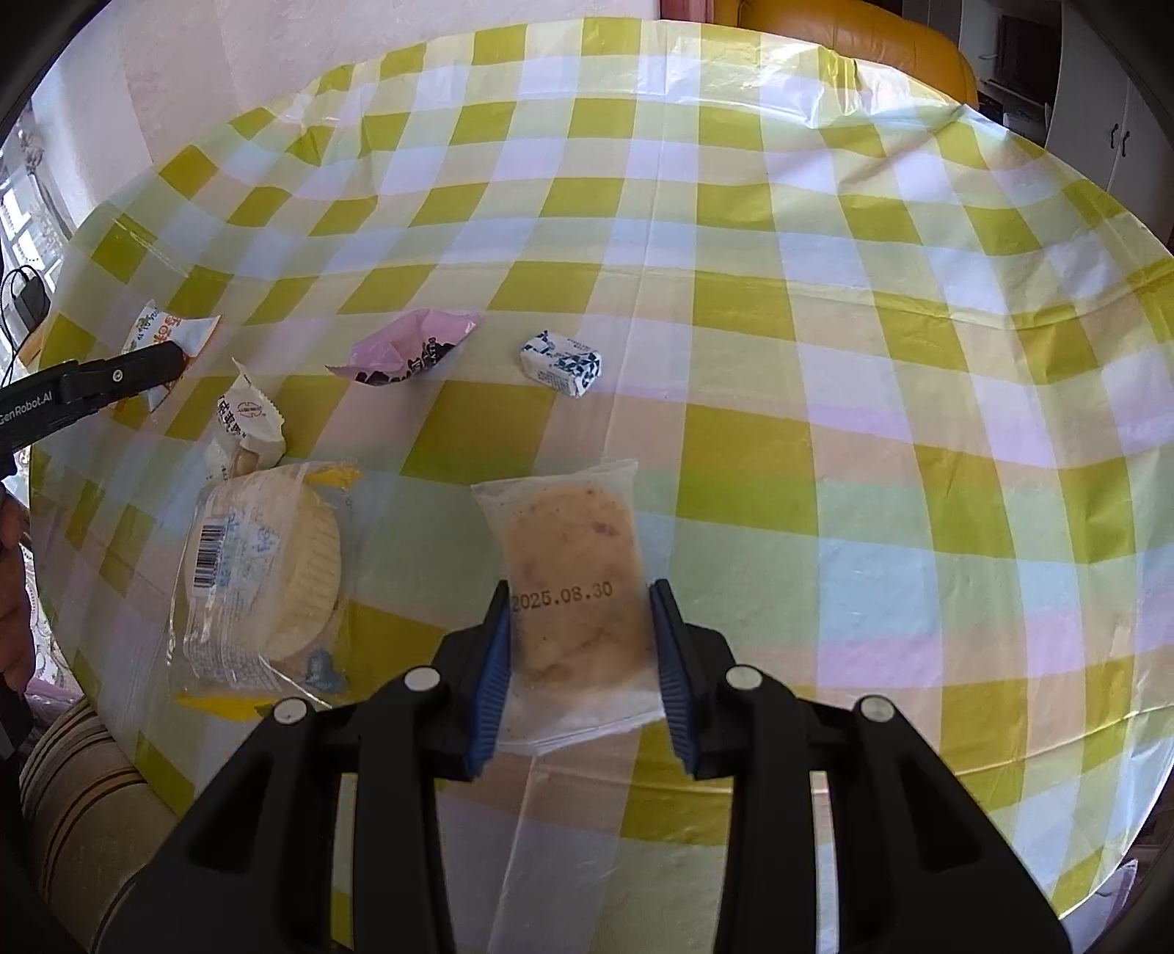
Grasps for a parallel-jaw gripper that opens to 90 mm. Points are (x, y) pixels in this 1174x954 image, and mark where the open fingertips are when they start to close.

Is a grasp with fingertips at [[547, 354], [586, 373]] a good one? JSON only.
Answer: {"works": false, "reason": "too_narrow"}

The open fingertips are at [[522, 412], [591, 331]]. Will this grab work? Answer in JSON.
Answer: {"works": true}

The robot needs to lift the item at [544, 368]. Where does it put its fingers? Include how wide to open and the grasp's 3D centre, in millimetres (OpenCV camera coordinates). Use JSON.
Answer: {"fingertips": [[528, 398], [591, 344]], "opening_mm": 43, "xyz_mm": [-11, -51, 199]}

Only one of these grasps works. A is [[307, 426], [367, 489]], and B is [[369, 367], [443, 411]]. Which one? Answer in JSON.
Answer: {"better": "B", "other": "misses"}

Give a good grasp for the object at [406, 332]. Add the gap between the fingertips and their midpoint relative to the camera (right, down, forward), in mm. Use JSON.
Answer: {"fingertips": [[321, 411], [469, 349]], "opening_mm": 79, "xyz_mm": [-92, -49, 197]}

